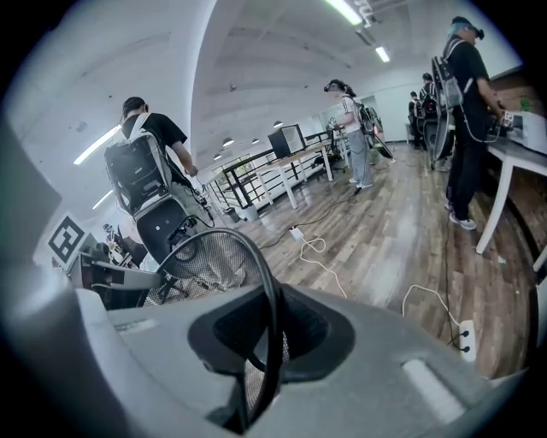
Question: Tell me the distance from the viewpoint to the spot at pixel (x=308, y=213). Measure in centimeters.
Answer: 181.5 cm, roughly.

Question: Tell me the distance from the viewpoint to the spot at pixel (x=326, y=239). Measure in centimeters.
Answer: Looks like 124.2 cm.

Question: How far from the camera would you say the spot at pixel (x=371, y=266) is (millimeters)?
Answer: It's about 802 mm away.

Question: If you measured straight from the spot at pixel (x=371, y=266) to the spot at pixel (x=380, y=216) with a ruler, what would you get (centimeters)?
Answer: Straight line: 67.9 cm.

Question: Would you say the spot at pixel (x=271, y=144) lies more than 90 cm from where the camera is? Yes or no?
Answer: Yes.

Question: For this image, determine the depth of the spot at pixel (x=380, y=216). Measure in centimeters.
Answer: Roughly 116.1 cm from the viewpoint.

